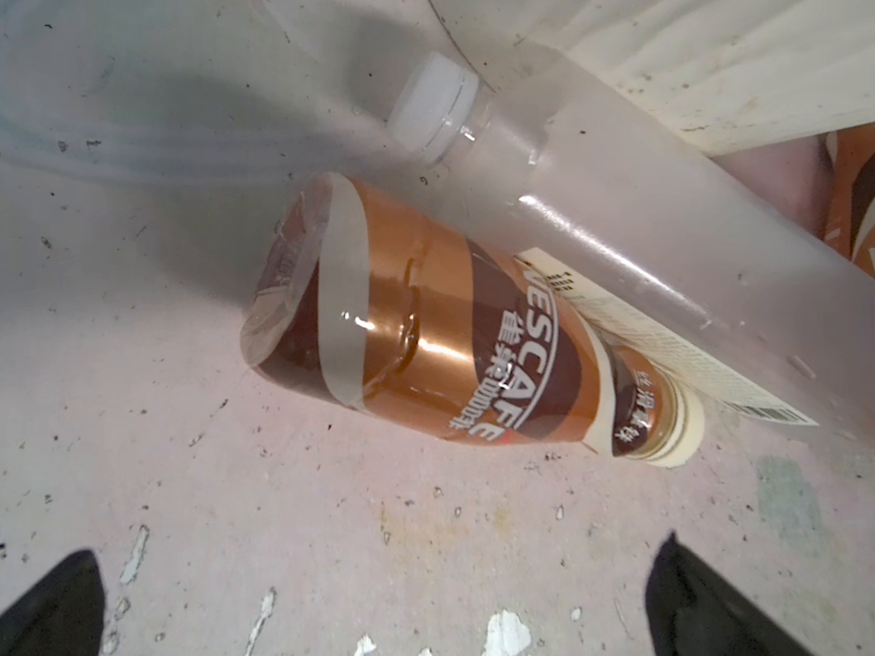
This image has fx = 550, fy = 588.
Q: To reach the frosted white-capped bottle located at x=673, y=258 from the image centre, should the gripper move away from or towards the image's right edge?
A: towards
Q: Is it wrong to say the brown-labelled bottle located at x=442, y=342 isn't to the left of the frosted white-capped bottle located at x=673, y=258?
A: yes
